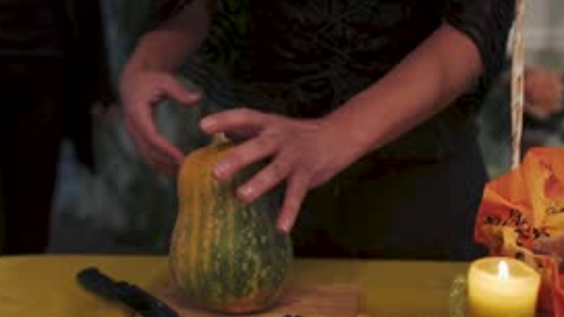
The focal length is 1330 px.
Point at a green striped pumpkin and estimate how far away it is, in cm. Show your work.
Pixel: (224, 241)
Edge pixels: (198, 150), (247, 311)
Span in pixels = sqrt((247 - 198)^2 + (311 - 150)^2) = 168 px
Physical span ≈ 20.4 cm
Distance from the camera = focal length * physical span / span in pixels = 1330 * 20.4 / 168 = 161.5 cm
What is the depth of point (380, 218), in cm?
212.6
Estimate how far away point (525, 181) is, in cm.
166.5
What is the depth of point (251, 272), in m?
1.594
